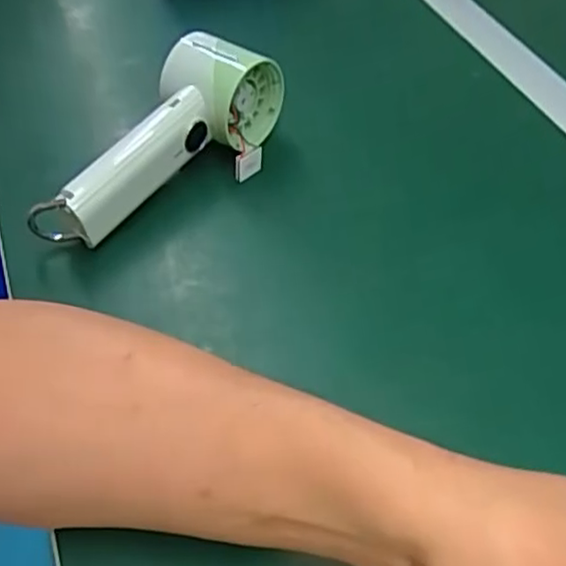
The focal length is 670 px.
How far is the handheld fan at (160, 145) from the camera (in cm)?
43.1
